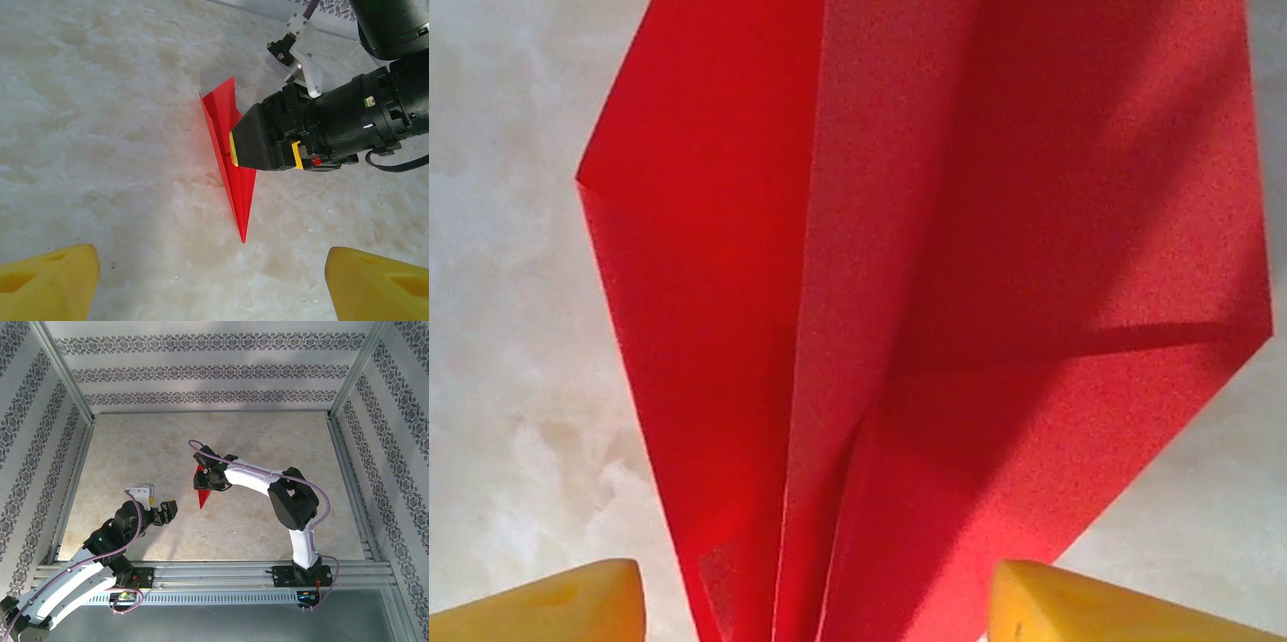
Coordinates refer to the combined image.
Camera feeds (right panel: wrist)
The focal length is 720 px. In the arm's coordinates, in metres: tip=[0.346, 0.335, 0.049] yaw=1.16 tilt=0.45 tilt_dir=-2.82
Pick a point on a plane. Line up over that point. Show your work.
Plane: pixel (961, 247)
Where the gripper would land: (869, 514)
Error right in the image ≈ 0.013 m
Error up in the image ≈ 0.045 m
Image right, in the arm's axes = (cos(yaw), sin(yaw)) = (cos(1.16), sin(1.16)) = (0.399, 0.917)
Image up, in the arm's axes = (-sin(yaw), cos(yaw)) = (-0.917, 0.399)
Move = error right × image right + error up × image up = 0.013 × (0.399, 0.917) + 0.045 × (-0.917, 0.399) = (-0.036, 0.030) m
New position = tip + move = (0.346, 0.335) + (-0.036, 0.030) = (0.310, 0.365) m
Length of the move = √((-0.036)² + 0.030²) = 0.047 m
Already lined up (within 0.02 m)? 0.047 ≥ 0.02, so no
